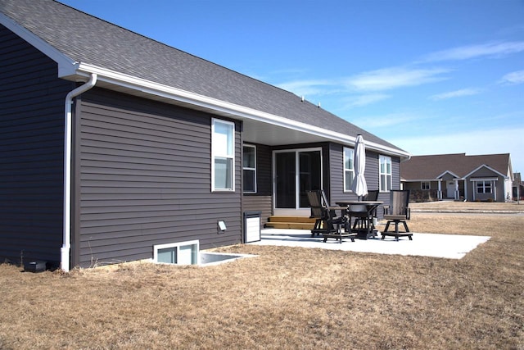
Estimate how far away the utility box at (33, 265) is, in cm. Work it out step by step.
Edges: (23, 268), (46, 265)
Real span ≈ 29.9 cm
Apparent span = sqrt((46 - 23)^2 + (268 - 265)^2) = 23 px
Focal length ≈ 450 px
Depth = focal length * real span / apparent span = 450 * 29.9 / 23 = 585.0 cm
